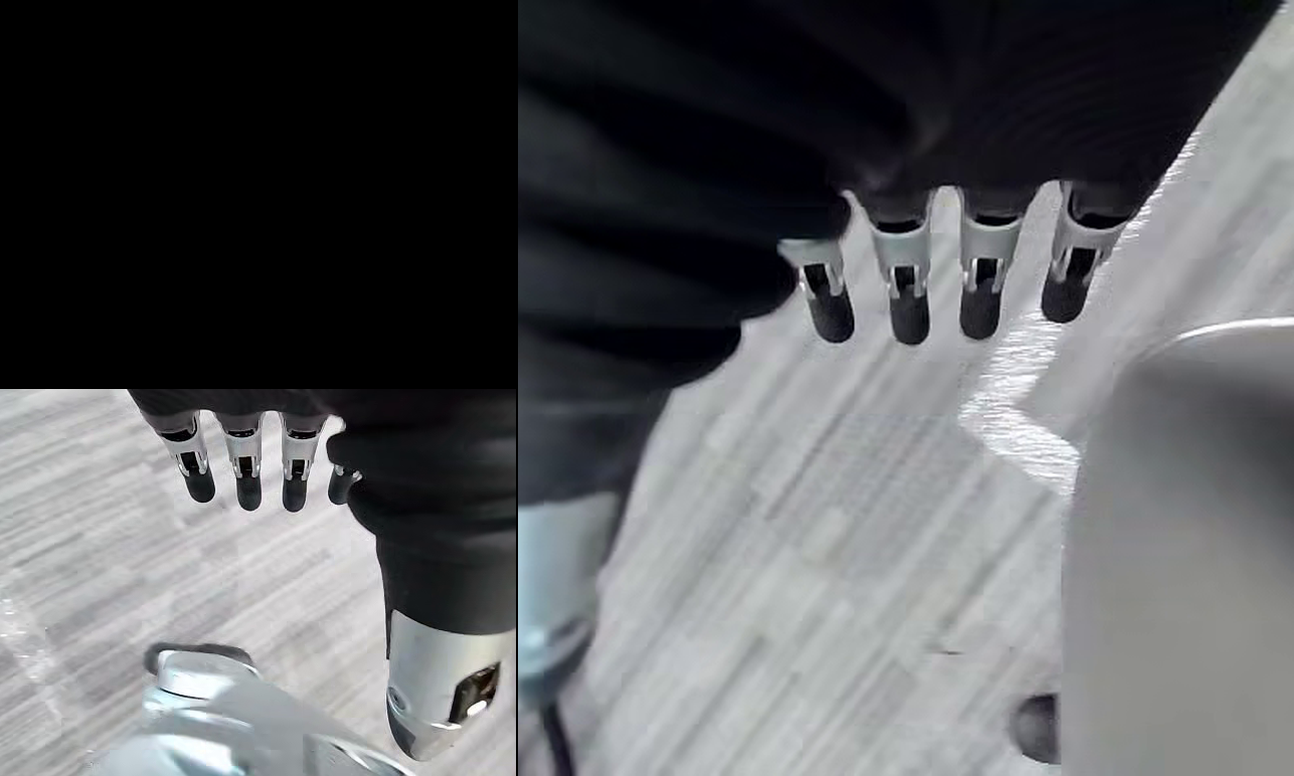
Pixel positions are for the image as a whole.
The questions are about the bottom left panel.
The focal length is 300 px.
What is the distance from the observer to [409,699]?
0.268ft

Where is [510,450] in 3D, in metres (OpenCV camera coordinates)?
(0.038, -0.020, 0.043)

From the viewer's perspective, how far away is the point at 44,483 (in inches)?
22.49

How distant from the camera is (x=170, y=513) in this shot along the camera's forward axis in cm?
60.1

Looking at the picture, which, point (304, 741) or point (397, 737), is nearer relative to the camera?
point (397, 737)

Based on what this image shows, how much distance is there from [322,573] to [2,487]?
0.602 metres

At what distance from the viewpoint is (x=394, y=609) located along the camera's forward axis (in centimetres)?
7.4

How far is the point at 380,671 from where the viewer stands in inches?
25.16

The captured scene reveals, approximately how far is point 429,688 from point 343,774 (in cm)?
12.0

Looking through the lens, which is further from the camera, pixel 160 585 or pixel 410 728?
pixel 160 585

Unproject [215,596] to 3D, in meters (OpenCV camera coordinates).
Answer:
(-0.080, 0.027, 0.596)

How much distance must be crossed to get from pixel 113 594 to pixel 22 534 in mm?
180

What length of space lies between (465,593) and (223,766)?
0.167 metres

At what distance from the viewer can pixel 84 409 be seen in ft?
1.973

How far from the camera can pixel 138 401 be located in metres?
0.097

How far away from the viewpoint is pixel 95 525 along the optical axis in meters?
0.576

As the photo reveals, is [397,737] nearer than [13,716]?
Yes
